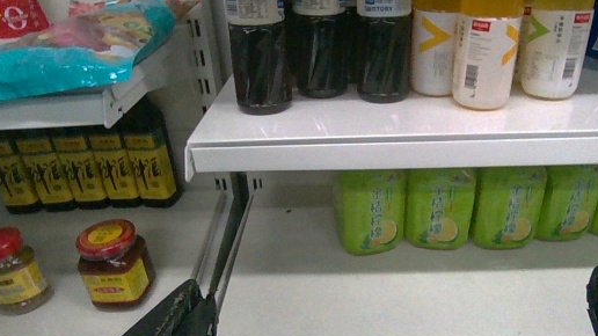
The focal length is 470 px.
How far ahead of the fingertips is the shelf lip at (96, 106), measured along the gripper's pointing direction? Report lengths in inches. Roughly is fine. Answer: Approx. 14 in.
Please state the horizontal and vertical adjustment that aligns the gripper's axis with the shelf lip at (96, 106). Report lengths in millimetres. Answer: Left 248 mm and down 92 mm.
